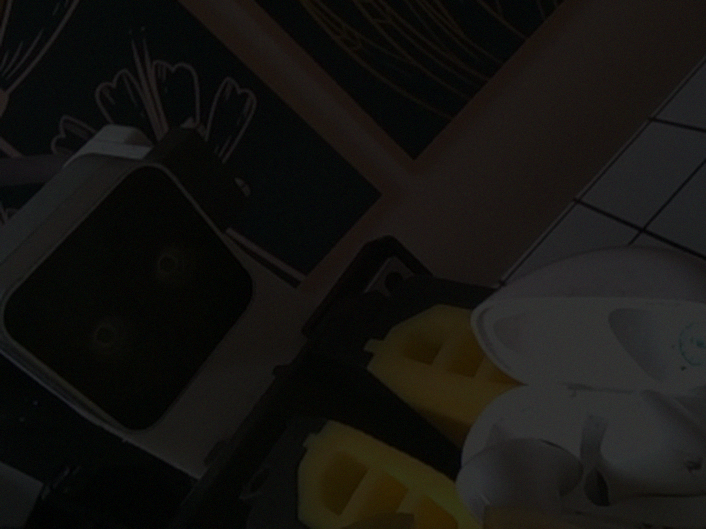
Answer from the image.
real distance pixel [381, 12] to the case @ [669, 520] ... 23.5 inches
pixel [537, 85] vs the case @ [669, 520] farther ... pixel [537, 85]
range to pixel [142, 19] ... 24.0 inches
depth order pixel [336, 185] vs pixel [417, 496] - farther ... pixel [336, 185]
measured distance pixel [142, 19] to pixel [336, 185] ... 8.2 inches
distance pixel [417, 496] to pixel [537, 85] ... 24.8 inches
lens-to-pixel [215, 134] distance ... 25.6 inches
